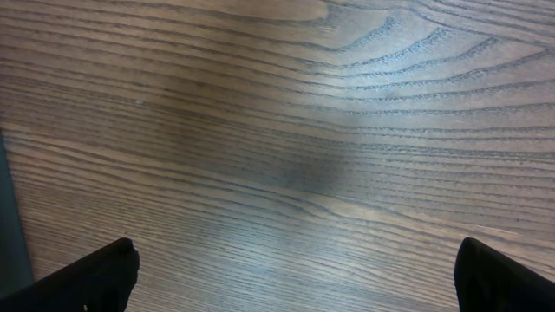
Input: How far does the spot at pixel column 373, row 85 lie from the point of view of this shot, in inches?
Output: 7.0
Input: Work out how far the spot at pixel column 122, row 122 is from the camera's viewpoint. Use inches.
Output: 7.8
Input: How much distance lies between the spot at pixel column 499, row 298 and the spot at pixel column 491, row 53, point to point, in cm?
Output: 15.6
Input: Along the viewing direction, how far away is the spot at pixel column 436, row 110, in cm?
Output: 18.0
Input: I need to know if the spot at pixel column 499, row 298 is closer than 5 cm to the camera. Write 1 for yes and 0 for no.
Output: 0
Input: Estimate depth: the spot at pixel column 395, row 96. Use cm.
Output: 17.9
